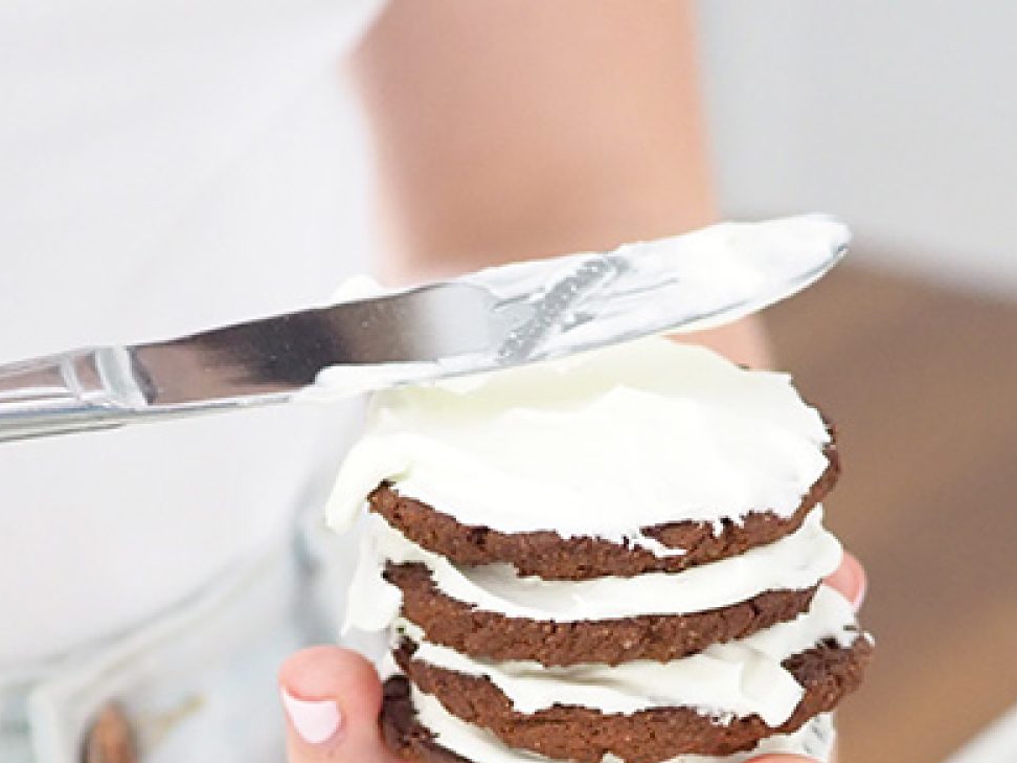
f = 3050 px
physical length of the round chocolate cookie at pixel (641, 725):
5.8 centimetres
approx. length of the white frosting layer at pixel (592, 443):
6.3 centimetres
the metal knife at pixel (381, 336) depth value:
40.5 centimetres
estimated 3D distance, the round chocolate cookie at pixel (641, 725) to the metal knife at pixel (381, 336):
6.2 centimetres
